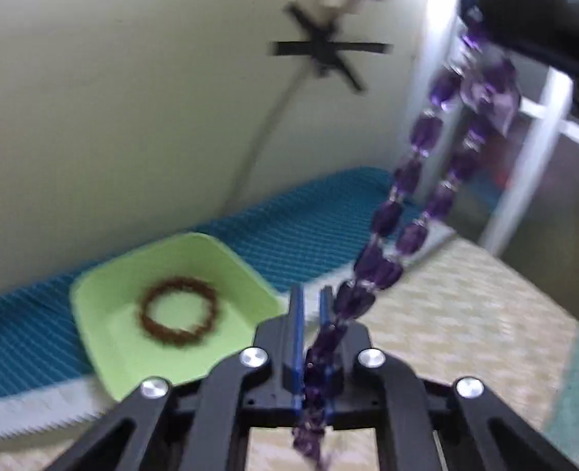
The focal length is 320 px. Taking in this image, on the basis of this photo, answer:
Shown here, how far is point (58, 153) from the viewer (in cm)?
23.6

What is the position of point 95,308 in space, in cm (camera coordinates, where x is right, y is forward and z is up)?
(-19.7, 27.3, -7.5)

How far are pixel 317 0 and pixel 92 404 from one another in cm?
49.7

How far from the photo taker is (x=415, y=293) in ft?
1.234

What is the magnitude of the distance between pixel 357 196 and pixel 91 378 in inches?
18.40

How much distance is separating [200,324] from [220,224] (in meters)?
0.145

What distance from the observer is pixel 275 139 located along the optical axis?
0.411 meters

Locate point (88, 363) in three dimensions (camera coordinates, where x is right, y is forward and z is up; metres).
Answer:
(-0.195, 0.244, -0.124)

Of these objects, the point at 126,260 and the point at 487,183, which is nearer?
the point at 126,260

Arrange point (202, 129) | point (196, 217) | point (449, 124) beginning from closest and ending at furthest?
point (202, 129), point (196, 217), point (449, 124)

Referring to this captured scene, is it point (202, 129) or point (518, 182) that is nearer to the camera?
point (202, 129)

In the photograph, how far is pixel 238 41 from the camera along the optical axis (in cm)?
29.4

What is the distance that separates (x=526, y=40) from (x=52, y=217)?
0.369 meters

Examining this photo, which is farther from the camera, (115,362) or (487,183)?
(487,183)

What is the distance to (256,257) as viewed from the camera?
0.400 meters

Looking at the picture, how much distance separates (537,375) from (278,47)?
510 mm

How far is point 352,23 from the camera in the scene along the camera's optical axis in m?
0.370

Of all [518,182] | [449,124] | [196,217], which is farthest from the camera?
[449,124]

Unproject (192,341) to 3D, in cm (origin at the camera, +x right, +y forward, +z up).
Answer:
(-9.4, 28.7, -10.3)

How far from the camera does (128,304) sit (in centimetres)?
31.1

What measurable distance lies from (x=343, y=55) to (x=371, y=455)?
0.476 metres

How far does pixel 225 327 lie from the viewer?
308 millimetres

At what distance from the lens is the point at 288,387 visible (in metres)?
0.076
